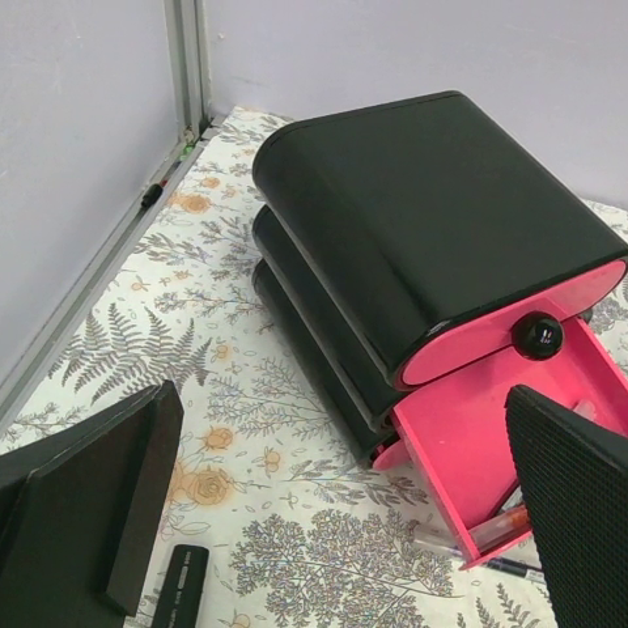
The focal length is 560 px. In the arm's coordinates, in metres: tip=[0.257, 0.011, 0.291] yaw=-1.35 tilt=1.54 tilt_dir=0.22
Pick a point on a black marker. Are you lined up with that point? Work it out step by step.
Black marker: at (181, 592)
Going straight down, the gripper lands at: (287, 612)
Gap right in the image ~ -0.069 m
Gap up in the image ~ 0.007 m
Image right, in the arm's axes = (cos(yaw), sin(yaw)) = (cos(-1.35), sin(-1.35)) = (0.219, -0.976)
Image up, in the arm's axes = (-sin(yaw), cos(yaw)) = (0.976, 0.219)
Move = gap right * image right + gap up * image up = -0.069 * (0.219, -0.976) + 0.007 * (0.976, 0.219) = (-0.008, 0.069) m
Goal = tip + move = (0.257, 0.011) + (-0.008, 0.069) = (0.249, 0.080) m
Distance to move = sqrt((-0.008)**2 + 0.069**2) = 0.069 m
Lined up (within 0.02 m)? 0.069 >= 0.02, so no
